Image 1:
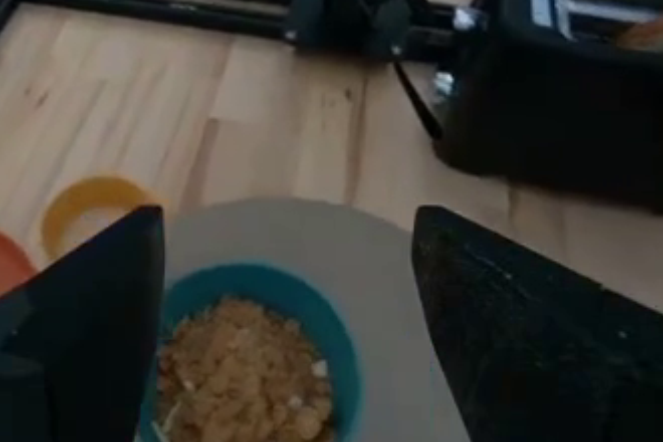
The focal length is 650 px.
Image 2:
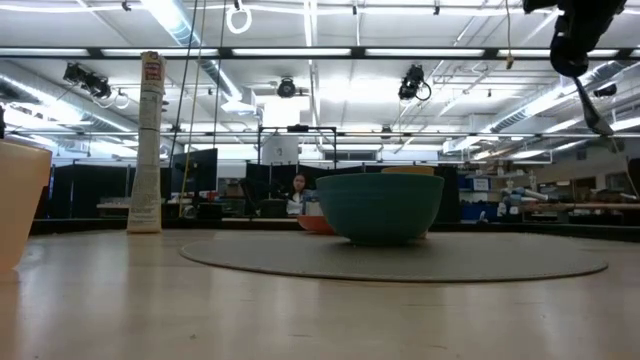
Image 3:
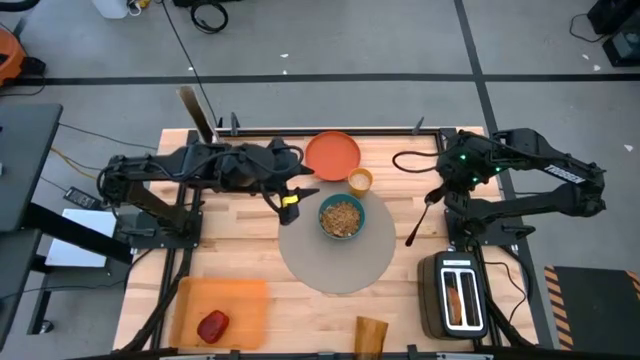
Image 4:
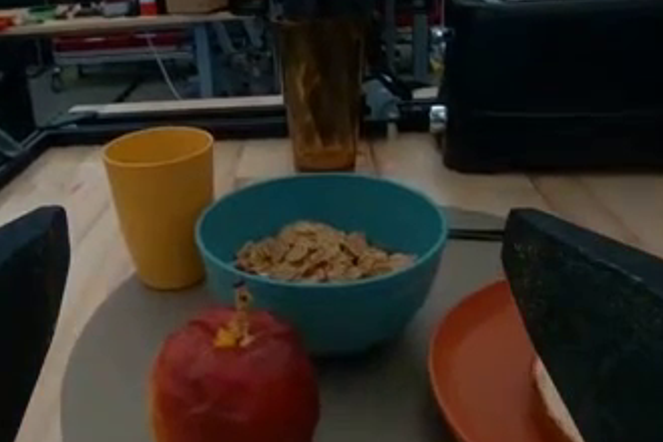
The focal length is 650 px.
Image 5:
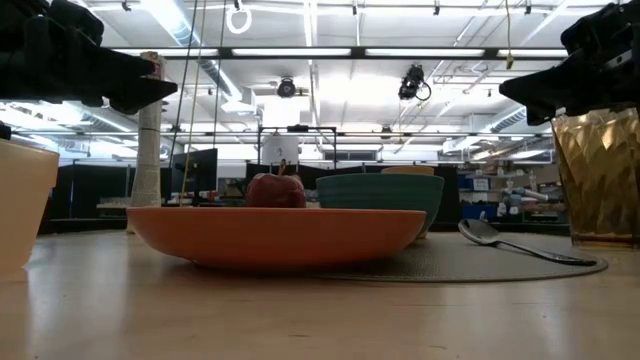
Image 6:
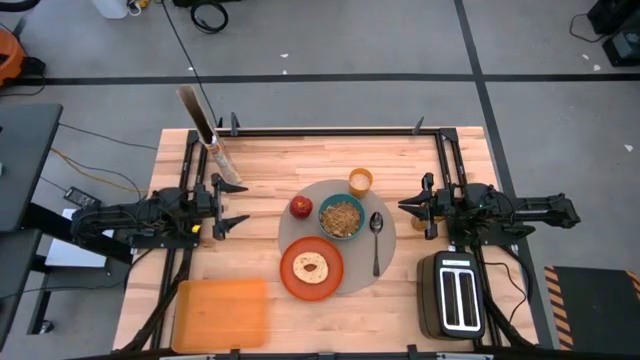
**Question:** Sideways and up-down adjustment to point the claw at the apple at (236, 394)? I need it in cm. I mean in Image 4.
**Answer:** 1 cm left, 13 cm down

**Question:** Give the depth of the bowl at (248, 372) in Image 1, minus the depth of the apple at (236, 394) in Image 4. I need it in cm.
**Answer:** 16 cm

